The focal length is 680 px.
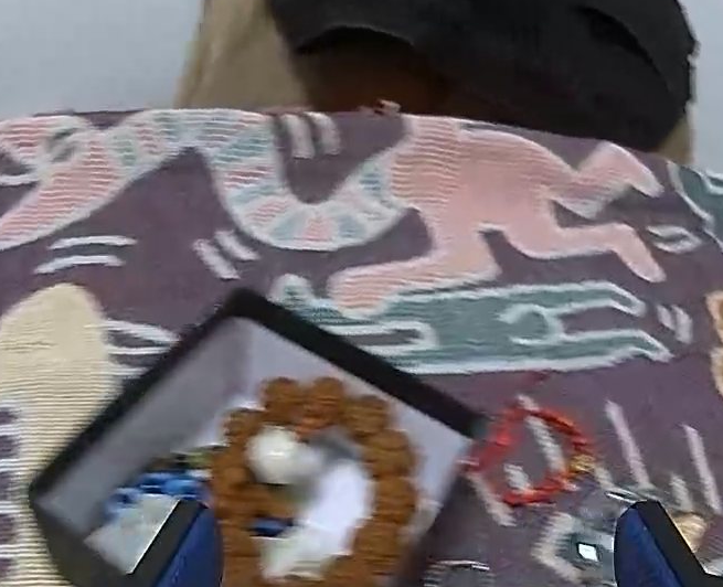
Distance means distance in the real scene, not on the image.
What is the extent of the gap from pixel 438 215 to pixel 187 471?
241 mm

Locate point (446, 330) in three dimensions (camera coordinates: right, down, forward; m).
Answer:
(0.043, 0.019, 0.342)

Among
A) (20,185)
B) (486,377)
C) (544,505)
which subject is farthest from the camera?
(20,185)

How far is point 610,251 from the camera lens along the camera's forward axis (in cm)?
43.3

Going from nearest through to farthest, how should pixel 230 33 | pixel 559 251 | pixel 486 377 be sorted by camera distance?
pixel 486 377 < pixel 559 251 < pixel 230 33

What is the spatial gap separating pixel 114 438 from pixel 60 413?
0.064m

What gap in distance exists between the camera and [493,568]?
9.66 inches

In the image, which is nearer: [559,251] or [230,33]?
[559,251]

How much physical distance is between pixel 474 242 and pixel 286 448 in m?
0.221

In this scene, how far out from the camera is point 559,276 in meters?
0.399

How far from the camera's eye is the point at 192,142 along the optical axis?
39.3 cm

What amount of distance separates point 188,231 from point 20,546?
198mm

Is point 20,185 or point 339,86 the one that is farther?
point 339,86

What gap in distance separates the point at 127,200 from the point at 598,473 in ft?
0.947

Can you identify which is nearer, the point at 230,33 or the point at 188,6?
the point at 230,33

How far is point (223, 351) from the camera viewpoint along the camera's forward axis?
0.258 metres

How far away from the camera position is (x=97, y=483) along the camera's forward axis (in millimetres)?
209

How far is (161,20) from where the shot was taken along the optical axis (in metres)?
1.519

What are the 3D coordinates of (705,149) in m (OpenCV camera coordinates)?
(0.669, -0.292, 1.193)

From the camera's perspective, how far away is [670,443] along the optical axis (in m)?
0.312

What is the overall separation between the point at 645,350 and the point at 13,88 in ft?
5.413

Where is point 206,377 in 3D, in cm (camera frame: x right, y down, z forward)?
(-5.9, 3.2, 25.3)

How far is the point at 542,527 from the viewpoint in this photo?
0.863ft
